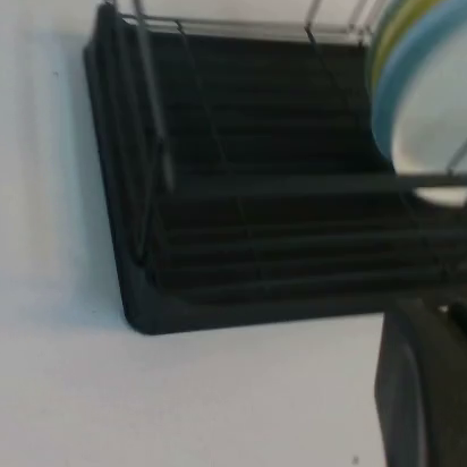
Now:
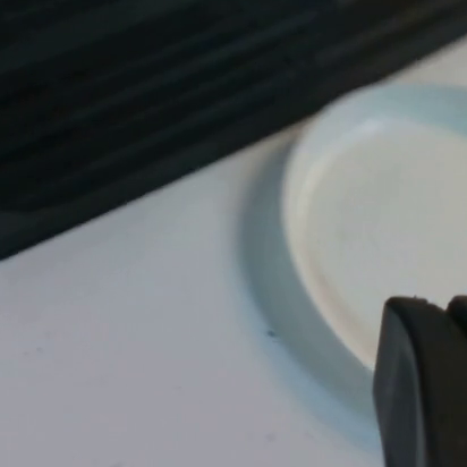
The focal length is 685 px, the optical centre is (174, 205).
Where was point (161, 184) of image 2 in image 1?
[299, 318]
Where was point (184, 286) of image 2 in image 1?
[300, 409]
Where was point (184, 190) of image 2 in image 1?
[317, 330]
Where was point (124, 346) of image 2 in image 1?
[238, 441]
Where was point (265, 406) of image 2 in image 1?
out of view
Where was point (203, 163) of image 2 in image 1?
[339, 313]
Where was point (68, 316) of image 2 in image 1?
[198, 401]
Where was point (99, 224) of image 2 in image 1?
[240, 335]
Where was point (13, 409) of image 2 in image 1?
[137, 460]
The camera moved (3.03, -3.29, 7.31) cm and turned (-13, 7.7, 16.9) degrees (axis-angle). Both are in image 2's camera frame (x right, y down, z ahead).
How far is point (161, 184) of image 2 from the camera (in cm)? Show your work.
Same point in image 1: (299, 318)
Lens distortion: small
With the camera's turn undone = (299, 318) rotated by (13, -7.7, -16.9) degrees = (210, 136)
Parallax in x = 210 - 161 = 49 px
Pixels from centre = 210 - 174 = 36 px
Depth = (focal length * move right - pixels from centre * move ahead) / parallax = (685 * 3.03 - 36 * 7.31) / 49 = (2075.55 - 263.16) / 49 = 1812.39 / 49 = 37.0 cm
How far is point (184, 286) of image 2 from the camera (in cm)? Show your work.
Same point in image 1: (300, 409)
Lens distortion: small
With the camera's turn undone = (300, 409) rotated by (13, -7.7, -16.9) degrees = (233, 218)
Parallax in y = 218 - 286 = -68 px
Pixels from centre = 218 - 205 = 13 px
Depth = (focal length * move down - pixels from centre * move ahead) / parallax = (685 * (-3.29) - 13 * 7.31) / (-68) = (-2253.65 - 95.03) / (-68) = -2348.68 / (-68) = 34.5 cm
